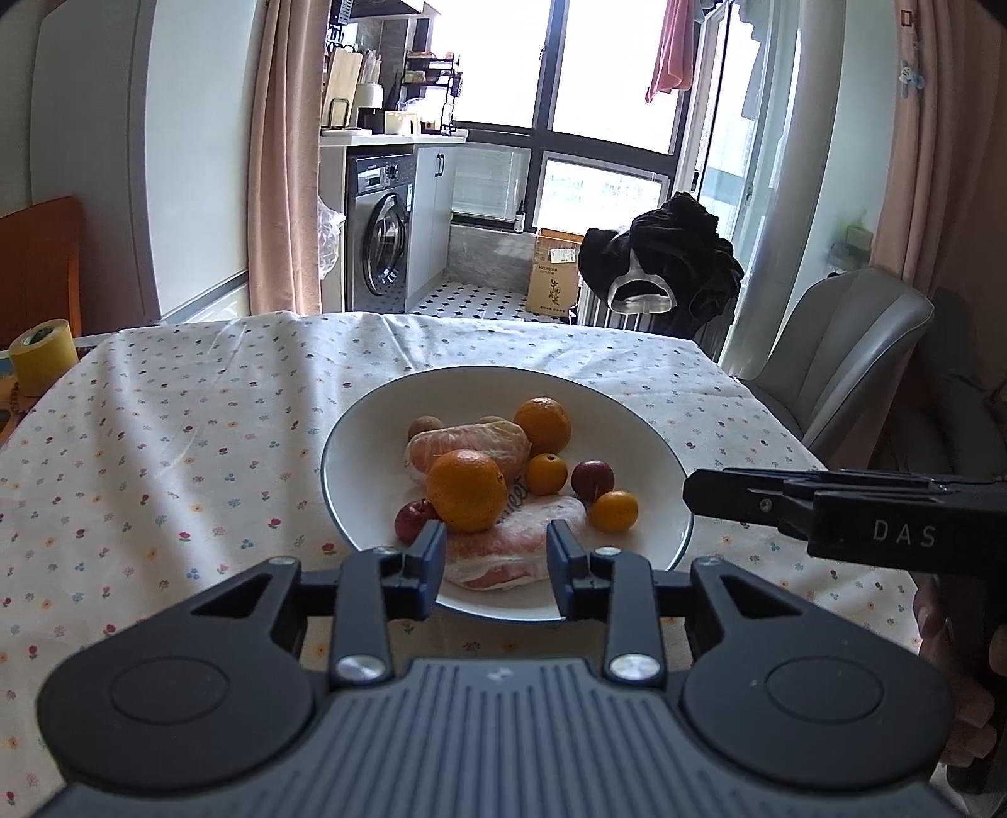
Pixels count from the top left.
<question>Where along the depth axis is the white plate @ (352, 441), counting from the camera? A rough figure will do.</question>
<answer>Approximately 26 centimeters.</answer>
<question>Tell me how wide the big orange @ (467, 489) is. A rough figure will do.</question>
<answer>It's about 4 centimeters across.</answer>
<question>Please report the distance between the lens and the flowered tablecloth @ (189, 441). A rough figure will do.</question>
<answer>About 28 centimeters from the camera.</answer>
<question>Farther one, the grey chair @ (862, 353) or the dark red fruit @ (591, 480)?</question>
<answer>The grey chair lies farther out.</answer>
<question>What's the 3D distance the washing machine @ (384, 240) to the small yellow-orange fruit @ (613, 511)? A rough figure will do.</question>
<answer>Roughly 177 centimeters in a straight line.</answer>
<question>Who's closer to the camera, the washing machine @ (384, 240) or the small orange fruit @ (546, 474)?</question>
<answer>That's the small orange fruit.</answer>
